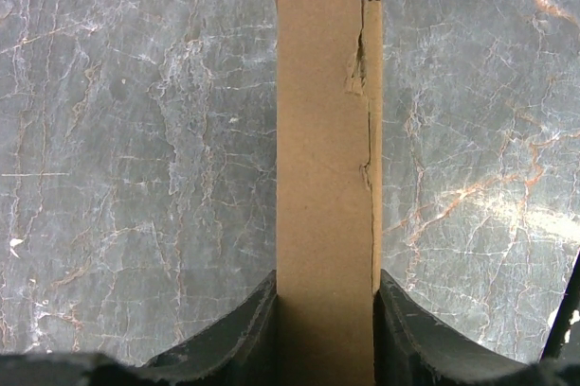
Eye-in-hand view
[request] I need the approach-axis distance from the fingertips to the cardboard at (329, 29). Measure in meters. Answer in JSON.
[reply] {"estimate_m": 0.033}
